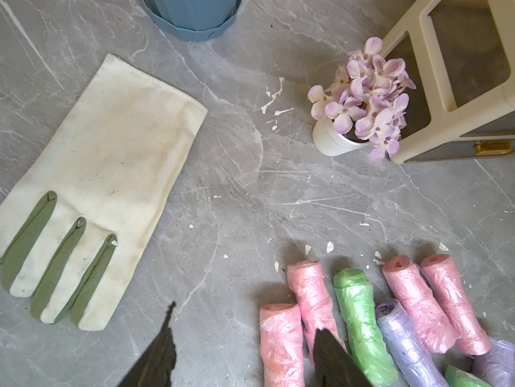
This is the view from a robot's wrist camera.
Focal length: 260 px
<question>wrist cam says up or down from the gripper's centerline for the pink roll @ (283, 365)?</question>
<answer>down</answer>
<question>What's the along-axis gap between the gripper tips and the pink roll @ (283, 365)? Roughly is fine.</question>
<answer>approximately 88 millimeters</answer>
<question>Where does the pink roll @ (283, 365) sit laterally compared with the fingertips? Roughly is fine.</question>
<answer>right 40 millimeters</answer>
